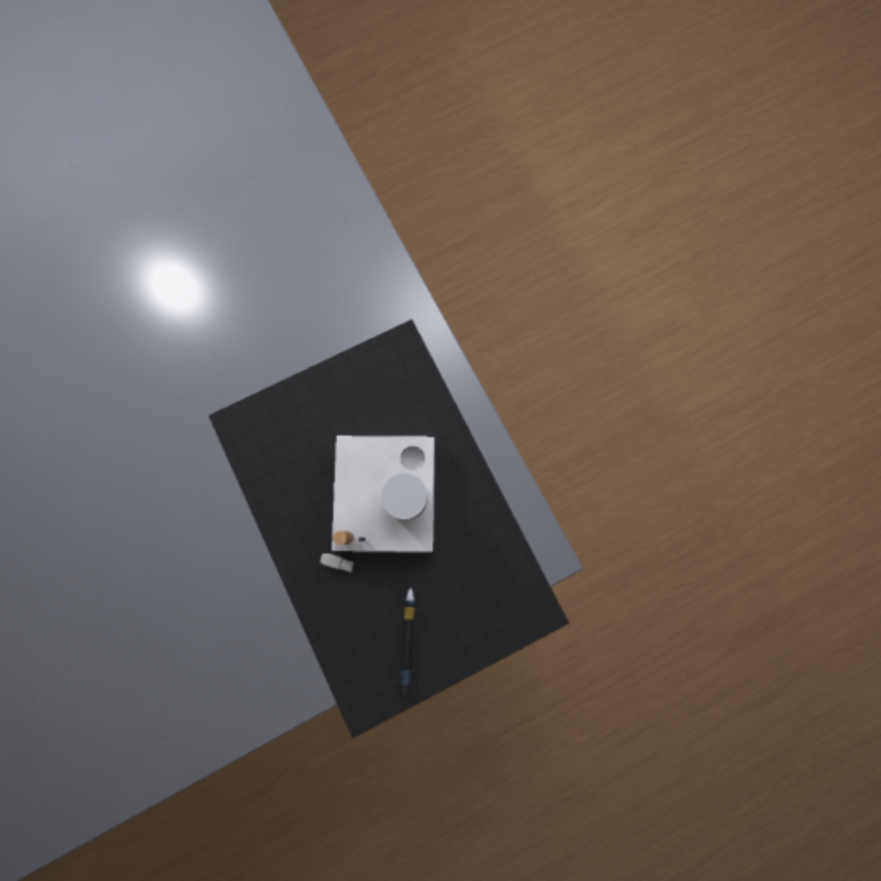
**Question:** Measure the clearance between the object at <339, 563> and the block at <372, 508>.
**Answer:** About 0.007 metres

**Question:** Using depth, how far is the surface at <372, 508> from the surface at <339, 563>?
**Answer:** About 0.082 metres

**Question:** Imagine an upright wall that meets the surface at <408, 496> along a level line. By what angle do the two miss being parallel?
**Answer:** About 90 deg

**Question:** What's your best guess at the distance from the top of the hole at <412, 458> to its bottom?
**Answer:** About 0.017 metres

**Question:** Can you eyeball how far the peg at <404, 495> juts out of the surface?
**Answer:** About 0.048 metres

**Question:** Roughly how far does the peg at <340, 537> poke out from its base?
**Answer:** About 0.054 metres

